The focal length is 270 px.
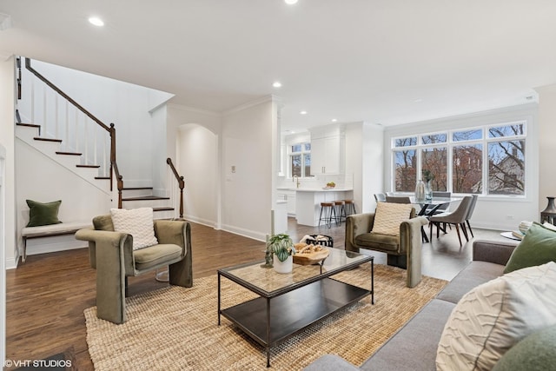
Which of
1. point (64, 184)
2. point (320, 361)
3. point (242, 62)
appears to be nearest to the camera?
point (320, 361)

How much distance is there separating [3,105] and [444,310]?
201 inches

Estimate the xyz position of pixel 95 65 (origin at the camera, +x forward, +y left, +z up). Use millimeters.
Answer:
(3686, 2448, 1612)

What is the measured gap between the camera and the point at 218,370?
166cm

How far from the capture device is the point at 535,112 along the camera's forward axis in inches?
225

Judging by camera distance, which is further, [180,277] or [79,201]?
[79,201]

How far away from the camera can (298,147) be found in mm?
9555

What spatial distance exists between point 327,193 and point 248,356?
574cm

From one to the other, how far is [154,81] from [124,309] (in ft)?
11.3

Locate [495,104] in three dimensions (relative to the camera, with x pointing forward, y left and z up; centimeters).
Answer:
(571, -453, 168)

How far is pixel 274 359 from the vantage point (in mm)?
1752

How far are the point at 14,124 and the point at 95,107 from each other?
2827 mm

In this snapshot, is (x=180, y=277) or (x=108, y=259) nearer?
(x=108, y=259)

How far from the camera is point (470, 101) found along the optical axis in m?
5.42

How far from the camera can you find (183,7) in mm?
2426

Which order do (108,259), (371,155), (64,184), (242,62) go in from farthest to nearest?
(371,155), (64,184), (242,62), (108,259)

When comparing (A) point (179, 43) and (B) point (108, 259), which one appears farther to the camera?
(A) point (179, 43)

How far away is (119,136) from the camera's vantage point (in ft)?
21.1

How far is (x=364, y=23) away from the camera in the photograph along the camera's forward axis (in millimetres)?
2666

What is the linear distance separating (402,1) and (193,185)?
6462 mm

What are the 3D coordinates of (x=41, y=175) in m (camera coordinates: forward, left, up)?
(4.32, 3.73, 0.15)

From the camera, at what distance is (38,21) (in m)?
2.67

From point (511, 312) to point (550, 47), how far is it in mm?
4057
